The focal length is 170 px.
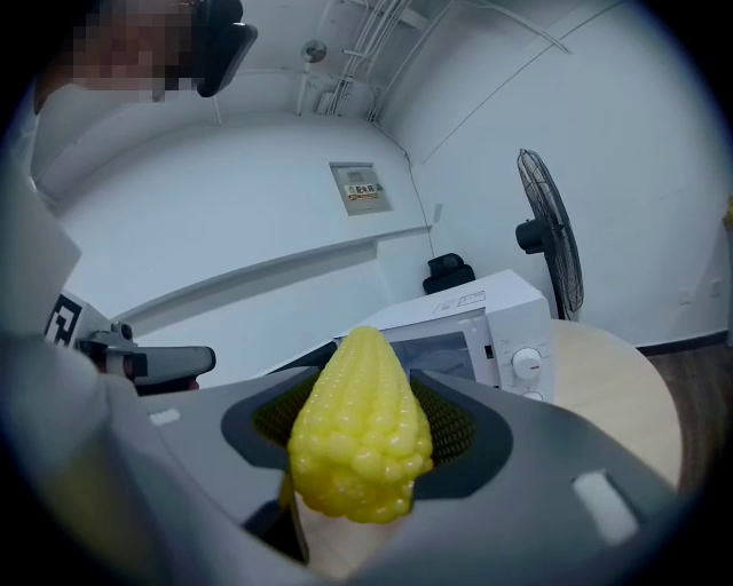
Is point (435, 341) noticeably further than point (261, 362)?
No

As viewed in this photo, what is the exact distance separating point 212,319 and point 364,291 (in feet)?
3.652

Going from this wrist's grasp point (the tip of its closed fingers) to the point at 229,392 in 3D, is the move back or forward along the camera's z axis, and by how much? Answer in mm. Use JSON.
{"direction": "back", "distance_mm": 44}

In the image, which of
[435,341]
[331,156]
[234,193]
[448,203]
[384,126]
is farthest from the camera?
[384,126]

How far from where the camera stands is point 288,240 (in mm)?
1053

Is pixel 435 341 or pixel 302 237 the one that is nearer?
pixel 435 341

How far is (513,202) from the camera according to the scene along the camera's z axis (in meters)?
0.963

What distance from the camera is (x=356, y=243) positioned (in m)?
1.332

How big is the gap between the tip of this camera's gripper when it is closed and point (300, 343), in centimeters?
114.8

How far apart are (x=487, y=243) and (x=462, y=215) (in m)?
0.334

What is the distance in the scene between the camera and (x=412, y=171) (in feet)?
5.230

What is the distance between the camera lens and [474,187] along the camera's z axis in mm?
1176

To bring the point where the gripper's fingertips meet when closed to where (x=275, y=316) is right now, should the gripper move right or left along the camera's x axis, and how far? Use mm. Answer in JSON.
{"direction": "left", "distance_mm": 610}

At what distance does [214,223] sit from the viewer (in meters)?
0.870

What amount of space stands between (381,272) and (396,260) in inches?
6.41

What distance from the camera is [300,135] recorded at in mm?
1211

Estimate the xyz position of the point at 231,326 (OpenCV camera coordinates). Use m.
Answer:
(-0.886, 0.264, 0.949)

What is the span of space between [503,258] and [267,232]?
1757 millimetres

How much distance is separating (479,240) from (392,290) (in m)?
0.871

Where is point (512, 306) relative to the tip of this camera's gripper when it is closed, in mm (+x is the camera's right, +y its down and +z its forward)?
(186, -29, 68)

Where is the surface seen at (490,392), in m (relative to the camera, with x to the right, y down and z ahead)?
(0.060, 0.051, 0.065)

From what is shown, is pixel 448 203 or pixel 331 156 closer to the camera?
pixel 331 156

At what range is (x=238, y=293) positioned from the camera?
100.2 centimetres

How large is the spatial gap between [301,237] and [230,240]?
1.523ft

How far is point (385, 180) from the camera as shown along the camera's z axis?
4.835ft

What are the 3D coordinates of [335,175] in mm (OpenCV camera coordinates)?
(-275, -954, 1323)

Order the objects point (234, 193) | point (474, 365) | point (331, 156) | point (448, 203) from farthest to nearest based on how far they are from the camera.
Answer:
point (448, 203) → point (331, 156) → point (234, 193) → point (474, 365)
